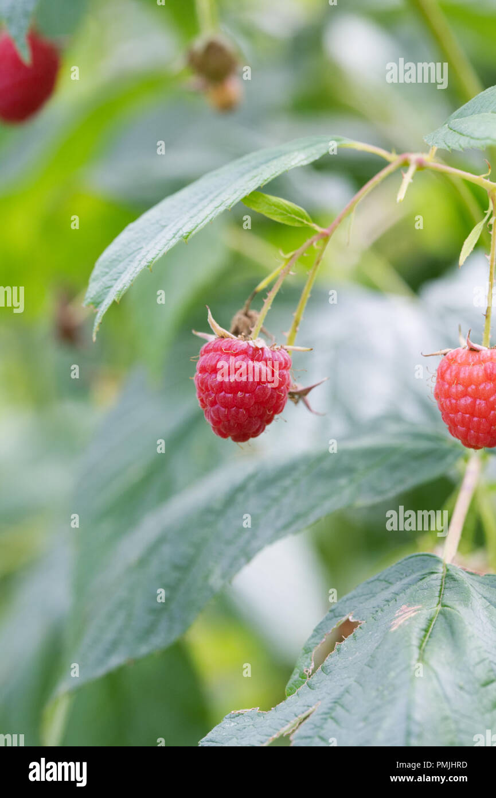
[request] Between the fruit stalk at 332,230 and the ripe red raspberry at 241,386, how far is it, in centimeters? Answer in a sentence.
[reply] The distance separating the ripe red raspberry at 241,386 and the fruit stalk at 332,230 is roughly 3.2 cm.
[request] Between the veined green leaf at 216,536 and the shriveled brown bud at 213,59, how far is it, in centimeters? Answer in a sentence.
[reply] The distance separating the shriveled brown bud at 213,59 and the veined green leaf at 216,536 is roughly 14.3 cm.
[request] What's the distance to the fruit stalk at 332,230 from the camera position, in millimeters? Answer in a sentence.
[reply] The distance from the camera to the fruit stalk at 332,230 is 225 mm.
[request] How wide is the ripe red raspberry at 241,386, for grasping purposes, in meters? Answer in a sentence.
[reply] The ripe red raspberry at 241,386 is approximately 0.019 m in width.
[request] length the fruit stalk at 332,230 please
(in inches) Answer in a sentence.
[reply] Tip to tip, the fruit stalk at 332,230 measures about 1.5 in.
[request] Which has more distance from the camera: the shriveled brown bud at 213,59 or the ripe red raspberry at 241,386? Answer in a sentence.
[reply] Between the shriveled brown bud at 213,59 and the ripe red raspberry at 241,386, the one that lies farther from the camera is the shriveled brown bud.
